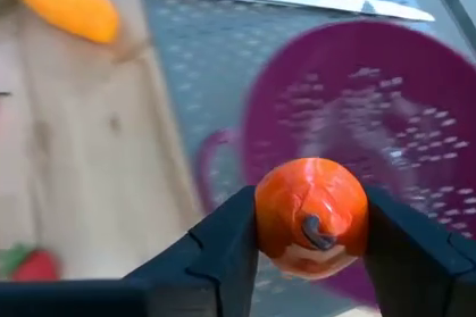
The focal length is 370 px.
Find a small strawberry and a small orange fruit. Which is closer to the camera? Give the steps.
Small strawberry: pixel (26, 263), depth ≈ 29.6 cm
Small orange fruit: pixel (311, 205), depth ≈ 8.6 cm
Depths: 8.6 < 29.6
Closer to the camera: small orange fruit
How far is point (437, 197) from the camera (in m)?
0.219
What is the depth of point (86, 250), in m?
0.327
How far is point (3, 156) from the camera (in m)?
0.344
